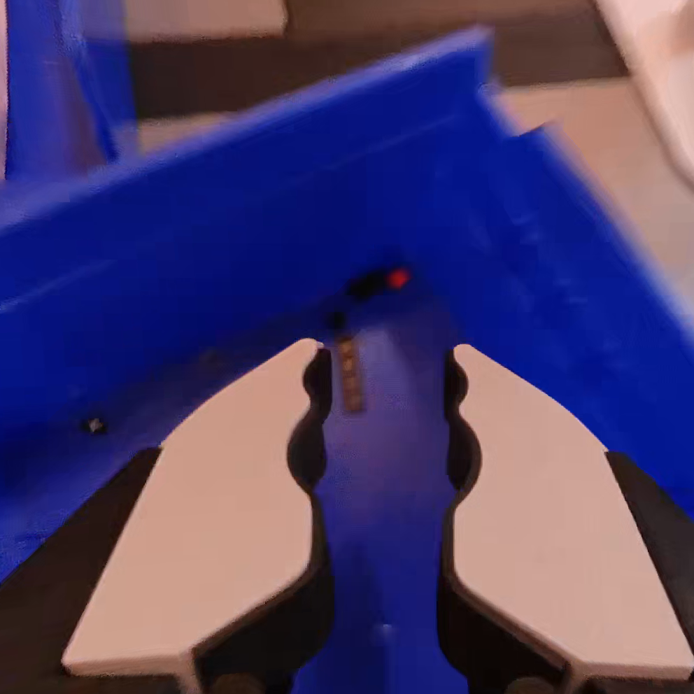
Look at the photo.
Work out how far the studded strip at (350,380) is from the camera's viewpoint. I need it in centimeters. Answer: 23.1 centimeters
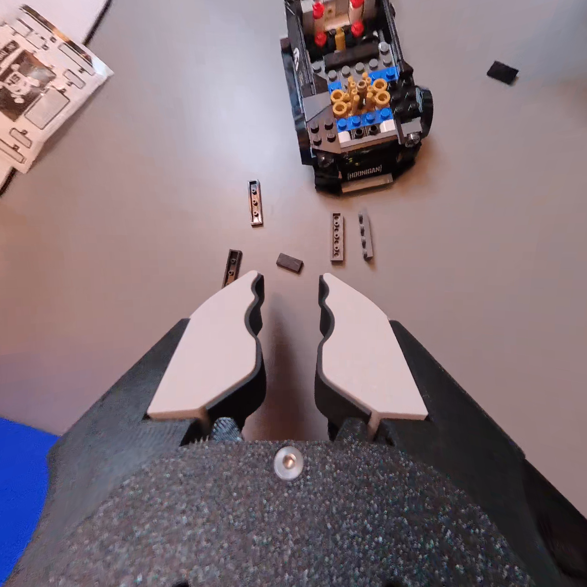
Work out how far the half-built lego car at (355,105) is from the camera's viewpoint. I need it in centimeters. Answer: 13.8 centimeters
